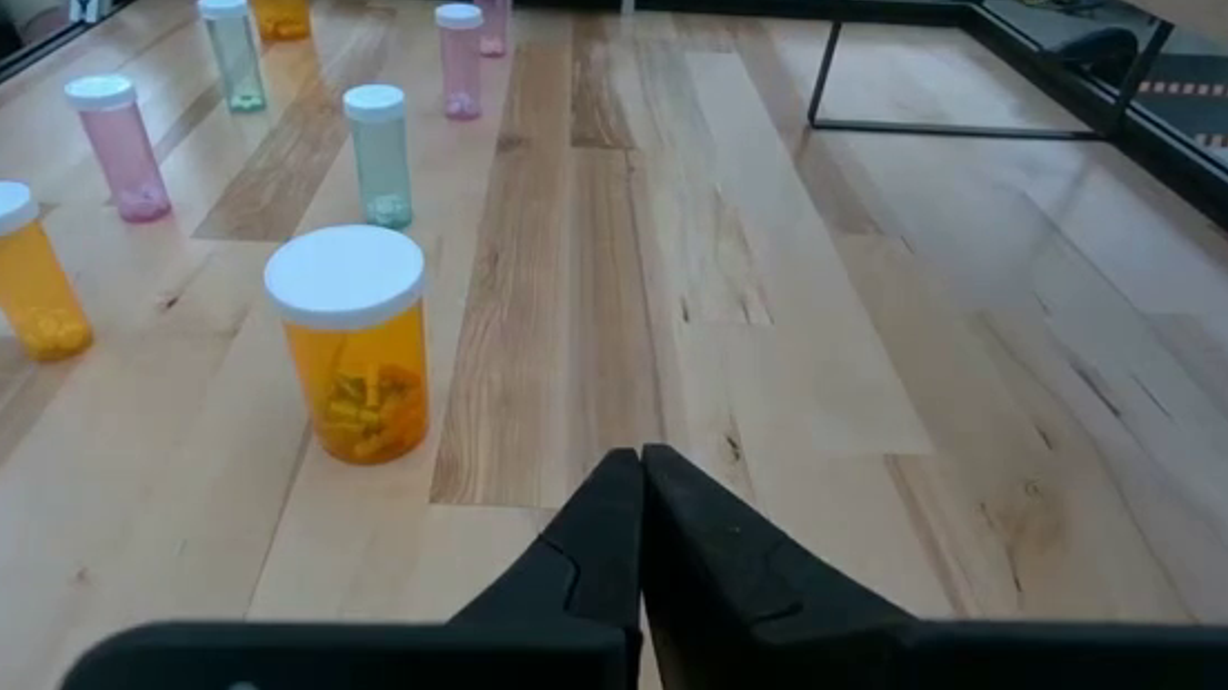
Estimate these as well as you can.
To grasp the white cap located at <348, 272>, the gripper must open about 44 mm.
The distance from the camera to the small greenish bottle located at <372, 99> is 311 mm.
In this photo, of the white cap located at <348, 272> and the small pink bottle located at <101, 94>, the one closer to the camera is the white cap.
